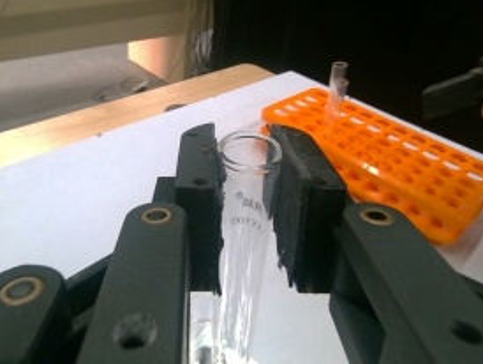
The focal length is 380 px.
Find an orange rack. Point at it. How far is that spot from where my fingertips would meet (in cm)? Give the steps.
Where the fingertips would meet: pixel (238, 158), depth ≈ 11.2 cm
Orange rack: pixel (406, 172), depth ≈ 38.5 cm
Ahead = object depth − fingertip depth = 38.5 − 11.2 = 27.3 cm
Right of the fingertips ≈ 19.4 cm
Down from the fingertips ≈ 1.8 cm
Distance = √(ahead² + right² + down²) = √(27.3² + 19.4² + 1.8²) = 33.5 cm
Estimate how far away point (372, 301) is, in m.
0.06
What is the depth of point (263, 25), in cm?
149.8
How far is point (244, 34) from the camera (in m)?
1.54
